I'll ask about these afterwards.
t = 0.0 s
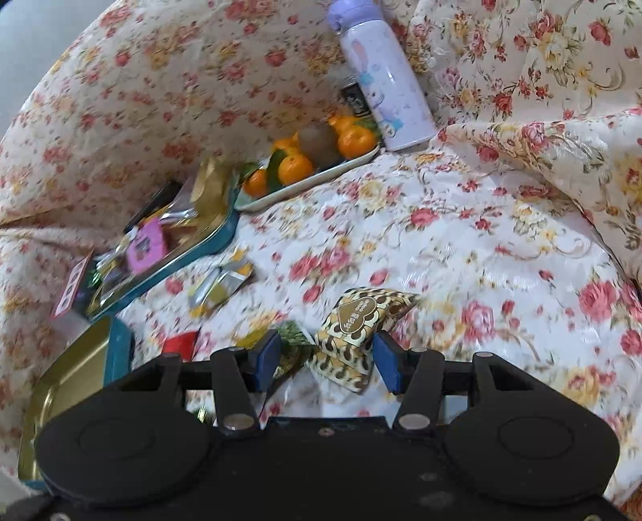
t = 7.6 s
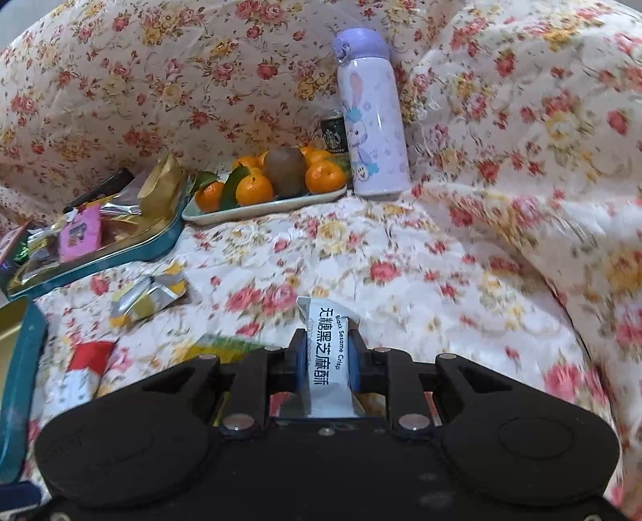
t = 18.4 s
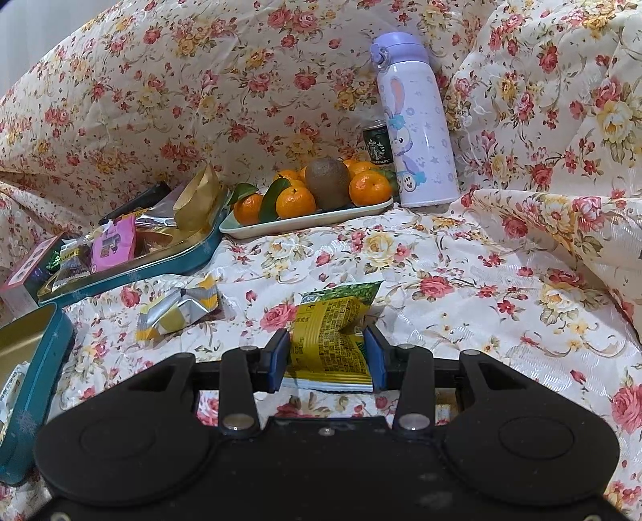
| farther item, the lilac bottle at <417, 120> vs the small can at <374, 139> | the small can |
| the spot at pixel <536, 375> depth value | 11.0 cm |
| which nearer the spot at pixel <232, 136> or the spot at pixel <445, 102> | the spot at pixel <445, 102> |
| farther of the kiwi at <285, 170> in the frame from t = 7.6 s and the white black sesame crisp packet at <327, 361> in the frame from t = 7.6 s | the kiwi |
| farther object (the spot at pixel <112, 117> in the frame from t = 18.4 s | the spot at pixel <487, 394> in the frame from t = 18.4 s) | the spot at pixel <112, 117> in the frame from t = 18.4 s |
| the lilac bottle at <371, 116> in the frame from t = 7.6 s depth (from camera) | 28.0 cm |
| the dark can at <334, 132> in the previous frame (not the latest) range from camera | 34.4 cm |
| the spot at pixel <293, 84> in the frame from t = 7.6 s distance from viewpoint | 33.3 cm |
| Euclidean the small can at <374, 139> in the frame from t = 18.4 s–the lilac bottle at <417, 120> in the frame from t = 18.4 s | 7.7 cm |
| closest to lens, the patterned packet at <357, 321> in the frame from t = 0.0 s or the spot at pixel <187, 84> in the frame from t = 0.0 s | the patterned packet at <357, 321> in the frame from t = 0.0 s |
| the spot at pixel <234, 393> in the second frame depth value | 6.5 cm |
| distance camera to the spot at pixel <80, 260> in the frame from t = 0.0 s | 45.4 cm |
